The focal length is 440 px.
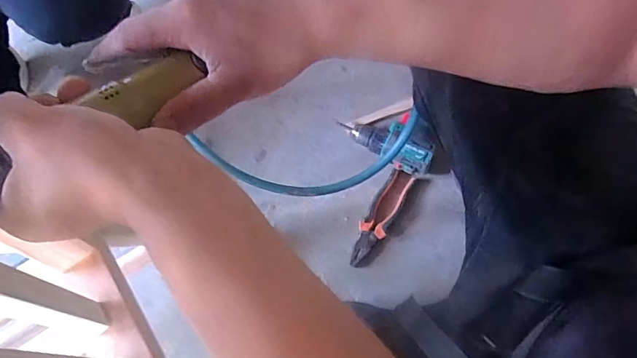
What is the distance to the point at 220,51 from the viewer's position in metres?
0.277

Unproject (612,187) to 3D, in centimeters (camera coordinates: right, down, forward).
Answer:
(24.0, 0.7, 36.1)

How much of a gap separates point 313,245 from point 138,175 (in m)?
0.606

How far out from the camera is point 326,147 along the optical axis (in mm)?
854

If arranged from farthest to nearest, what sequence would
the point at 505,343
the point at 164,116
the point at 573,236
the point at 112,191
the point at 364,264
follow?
1. the point at 364,264
2. the point at 505,343
3. the point at 573,236
4. the point at 164,116
5. the point at 112,191

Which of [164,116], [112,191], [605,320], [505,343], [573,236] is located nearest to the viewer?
[112,191]

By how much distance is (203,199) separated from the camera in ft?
0.749

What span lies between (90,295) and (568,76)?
18.43 inches

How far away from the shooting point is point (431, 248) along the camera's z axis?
2.566 feet

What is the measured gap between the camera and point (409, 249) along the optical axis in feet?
2.566

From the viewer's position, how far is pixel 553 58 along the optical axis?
0.301 m

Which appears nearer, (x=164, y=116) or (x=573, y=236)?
(x=164, y=116)

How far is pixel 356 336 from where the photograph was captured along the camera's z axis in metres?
0.238

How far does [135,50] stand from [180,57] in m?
0.028

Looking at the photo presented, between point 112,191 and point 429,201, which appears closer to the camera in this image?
point 112,191

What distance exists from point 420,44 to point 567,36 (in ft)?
0.313

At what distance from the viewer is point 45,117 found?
0.733 ft

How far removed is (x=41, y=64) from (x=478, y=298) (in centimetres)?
100.4

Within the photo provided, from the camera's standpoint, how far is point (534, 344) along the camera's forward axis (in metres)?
0.383

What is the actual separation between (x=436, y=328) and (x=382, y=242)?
0.306m

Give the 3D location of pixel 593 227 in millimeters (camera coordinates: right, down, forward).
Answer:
(225, 40, 362)

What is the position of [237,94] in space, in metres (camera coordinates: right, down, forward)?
(-0.053, -0.055, 0.290)

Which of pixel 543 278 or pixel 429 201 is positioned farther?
pixel 429 201
